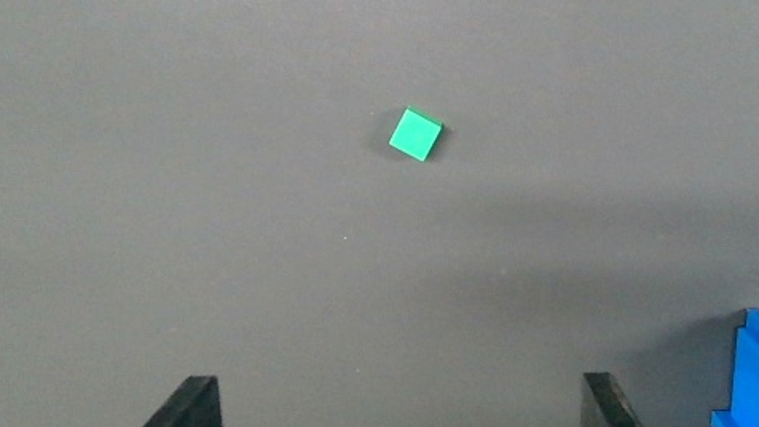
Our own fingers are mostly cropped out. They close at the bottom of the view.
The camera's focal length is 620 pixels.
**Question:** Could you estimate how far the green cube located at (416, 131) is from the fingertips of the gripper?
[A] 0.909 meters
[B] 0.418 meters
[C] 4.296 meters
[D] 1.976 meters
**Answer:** B

